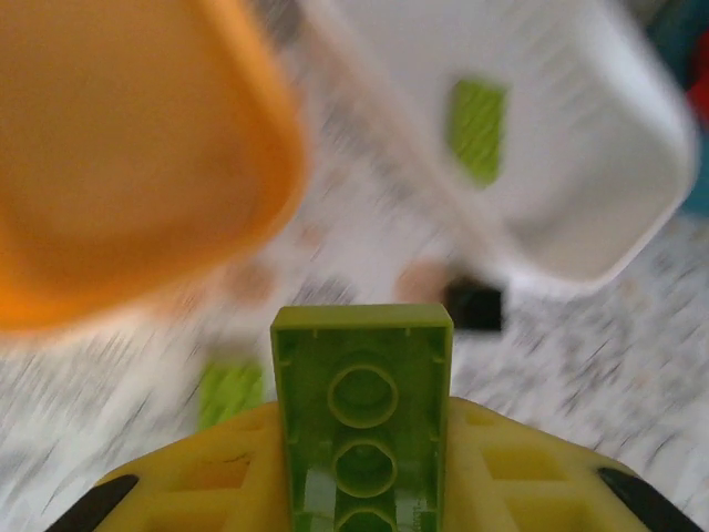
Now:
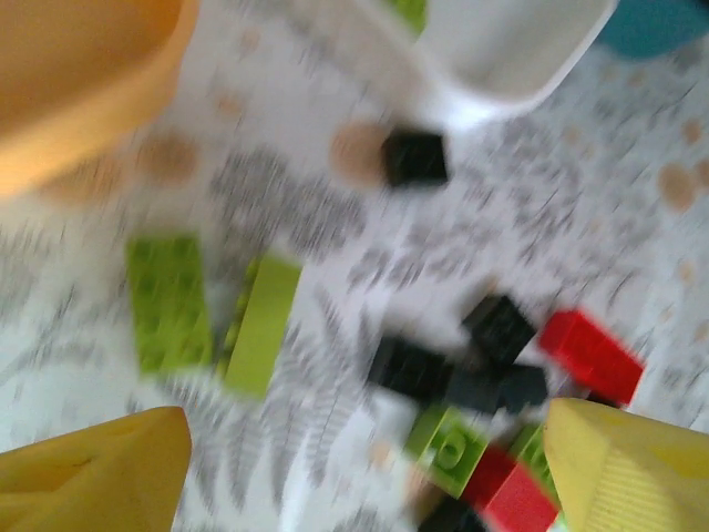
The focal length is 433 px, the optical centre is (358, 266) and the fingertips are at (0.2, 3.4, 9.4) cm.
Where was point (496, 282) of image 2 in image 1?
[536, 428]
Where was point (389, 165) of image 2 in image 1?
[448, 309]
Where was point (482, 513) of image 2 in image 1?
out of view
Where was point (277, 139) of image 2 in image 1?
[349, 271]
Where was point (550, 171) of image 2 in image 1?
[601, 322]
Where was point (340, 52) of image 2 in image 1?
[419, 196]
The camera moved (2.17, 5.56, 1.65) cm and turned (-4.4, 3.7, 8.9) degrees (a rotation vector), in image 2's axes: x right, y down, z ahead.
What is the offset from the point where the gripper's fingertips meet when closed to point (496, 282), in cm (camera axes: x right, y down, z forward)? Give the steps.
Same point in image 1: (536, 428)
Lens distortion: small
Without the rotation = (536, 428) rotated by (4.4, -3.7, -8.9) degrees = (520, 362)
Disparity in y = 362 - 282 = 80 px
Pixels from centre = 362 - 266 = 96 px
Depth = (focal length * move down - pixels from centre * move ahead) / disparity = (433 * 5.56 - 96 * 1.65) / 80 = (2407.48 - 158.4) / 80 = 2249.08 / 80 = 28.1 cm
Right of the camera = (x - centre x) * depth / focal length = (496 - 358) * 28.1 / 433 = 9.0 cm
Down from the camera = (y - centre y) * depth / focal length = (282 - 266) * 28.1 / 433 = 1.0 cm
Offset = (right, down, depth) - fingertips = (9.0, 1.0, 28.1) - (0.2, 3.4, 9.4) = (8.8, -2.4, 18.7) cm
Between the fingers? no
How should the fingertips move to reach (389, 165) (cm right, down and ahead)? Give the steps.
Same point in image 1: (448, 309)
Lens distortion: small
Without the rotation = (448, 309) rotated by (4.4, -3.7, -8.9) degrees = (422, 263)
Disparity in y = 263 - 165 = 98 px
Pixels from centre = 263 - 266 = -3 px
Depth = (focal length * move down - pixels from centre * move ahead) / disparity = (433 * 5.56 - (-3) * 1.65) / 98 = (2407.48 - (-4.95)) / 98 = 2412.43 / 98 = 24.6 cm
Right of the camera = (x - centre x) * depth / focal length = (389 - 358) * 24.6 / 433 = 1.8 cm
Down from the camera = (y - centre y) * depth / focal length = (165 - 266) * 24.6 / 433 = -5.7 cm
Offset = (right, down, depth) - fingertips = (1.8, -5.7, 24.6) - (0.2, 3.4, 9.4) = (1.6, -9.1, 15.2) cm
Between the fingers? no
